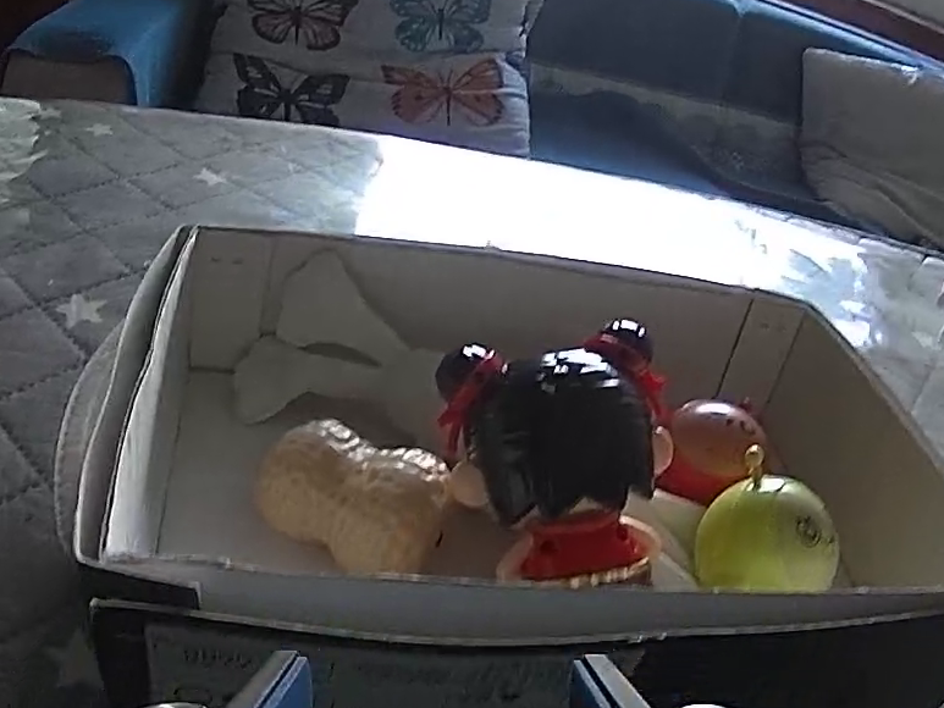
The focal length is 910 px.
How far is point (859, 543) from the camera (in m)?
0.339
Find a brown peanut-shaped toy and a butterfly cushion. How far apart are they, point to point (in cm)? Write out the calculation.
Brown peanut-shaped toy: pixel (352, 497), depth ≈ 27.5 cm
Butterfly cushion: pixel (352, 17), depth ≈ 150.6 cm
Gap across the image ≈ 81.7 cm
Depth gap = 150.6 - 27.5 = 123.1 cm
Distance = √(gap across the image² + depth gap²) = √(81.7² + 123.1²) = 147.7 cm
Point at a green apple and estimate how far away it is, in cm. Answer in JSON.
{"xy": [766, 535], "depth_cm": 26.7}
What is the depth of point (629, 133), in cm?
180.0
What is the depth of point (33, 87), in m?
1.149
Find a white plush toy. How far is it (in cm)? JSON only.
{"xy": [373, 370], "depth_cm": 35.1}
